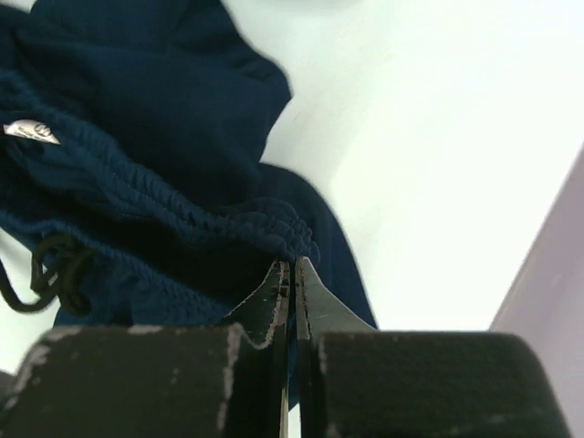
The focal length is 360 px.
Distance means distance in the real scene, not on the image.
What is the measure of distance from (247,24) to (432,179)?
0.219m

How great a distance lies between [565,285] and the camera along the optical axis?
0.393 metres

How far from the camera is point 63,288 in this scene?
0.775 ft

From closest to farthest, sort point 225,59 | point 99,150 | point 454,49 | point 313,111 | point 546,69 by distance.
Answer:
1. point 99,150
2. point 225,59
3. point 313,111
4. point 454,49
5. point 546,69

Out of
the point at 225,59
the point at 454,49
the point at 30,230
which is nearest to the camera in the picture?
the point at 30,230

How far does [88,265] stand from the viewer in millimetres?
236

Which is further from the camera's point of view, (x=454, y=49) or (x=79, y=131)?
(x=454, y=49)

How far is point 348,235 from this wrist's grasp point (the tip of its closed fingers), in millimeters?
187

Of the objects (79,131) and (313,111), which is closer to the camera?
(79,131)

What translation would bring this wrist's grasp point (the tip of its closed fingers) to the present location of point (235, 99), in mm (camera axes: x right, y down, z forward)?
(-43, -107, 113)

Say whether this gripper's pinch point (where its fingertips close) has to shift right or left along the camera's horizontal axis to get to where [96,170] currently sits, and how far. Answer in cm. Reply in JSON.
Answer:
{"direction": "left", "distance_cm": 11.0}

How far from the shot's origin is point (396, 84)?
330 mm

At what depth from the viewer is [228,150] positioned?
0.260 metres

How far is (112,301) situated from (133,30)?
18.4 centimetres

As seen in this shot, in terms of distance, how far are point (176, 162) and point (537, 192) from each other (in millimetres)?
382

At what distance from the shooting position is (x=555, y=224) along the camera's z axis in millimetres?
410

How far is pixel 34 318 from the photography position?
0.266 m

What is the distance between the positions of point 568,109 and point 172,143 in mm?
426

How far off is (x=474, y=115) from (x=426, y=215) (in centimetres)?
11.6

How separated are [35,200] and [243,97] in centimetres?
15.5

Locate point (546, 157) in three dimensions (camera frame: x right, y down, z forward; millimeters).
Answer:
(279, -71, 393)

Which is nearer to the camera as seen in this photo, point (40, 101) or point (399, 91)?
point (40, 101)

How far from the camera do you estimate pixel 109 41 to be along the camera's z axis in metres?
0.238

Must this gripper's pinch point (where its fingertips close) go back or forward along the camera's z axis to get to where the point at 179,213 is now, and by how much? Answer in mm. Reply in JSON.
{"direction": "forward", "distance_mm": 33}

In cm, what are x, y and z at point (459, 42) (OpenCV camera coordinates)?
(16.1, -17.6, 34.8)

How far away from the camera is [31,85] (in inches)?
8.30

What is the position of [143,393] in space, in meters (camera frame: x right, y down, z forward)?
(-0.013, 0.015, 0.031)
